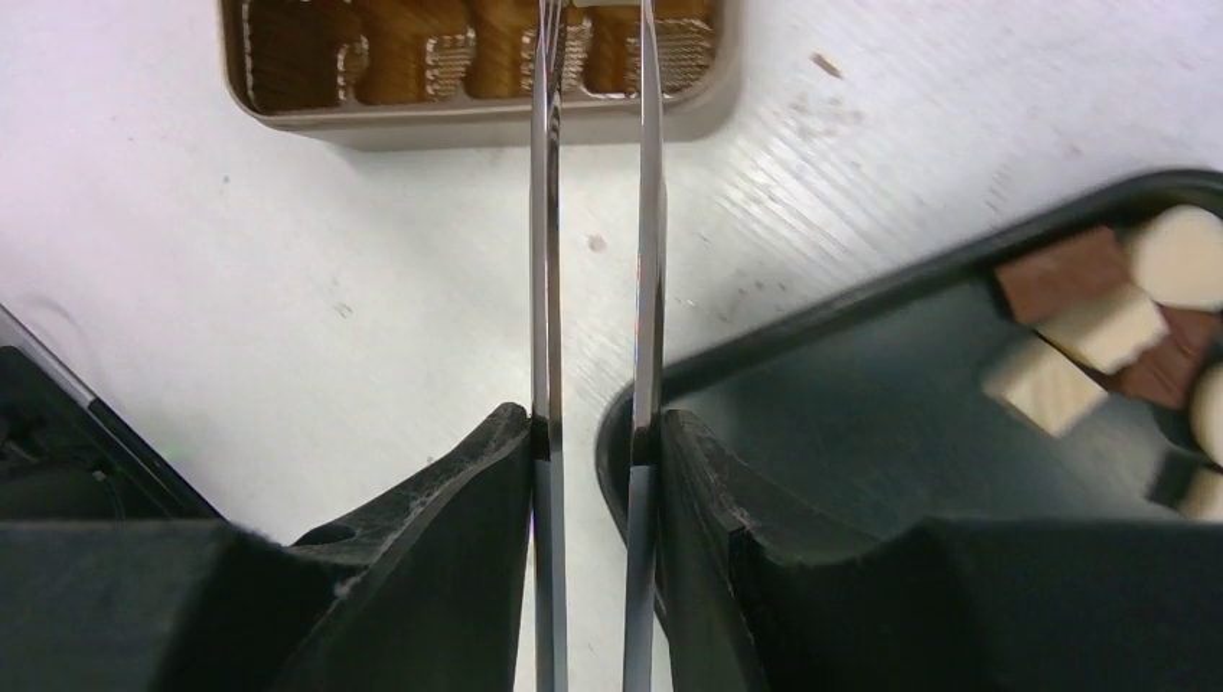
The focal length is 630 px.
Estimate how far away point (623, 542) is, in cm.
27.6
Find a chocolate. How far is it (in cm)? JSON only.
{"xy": [1072, 273], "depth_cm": 20.8}
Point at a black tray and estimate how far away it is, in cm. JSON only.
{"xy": [838, 395], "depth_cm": 24.7}
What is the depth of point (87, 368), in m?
0.338
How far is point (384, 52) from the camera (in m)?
0.255
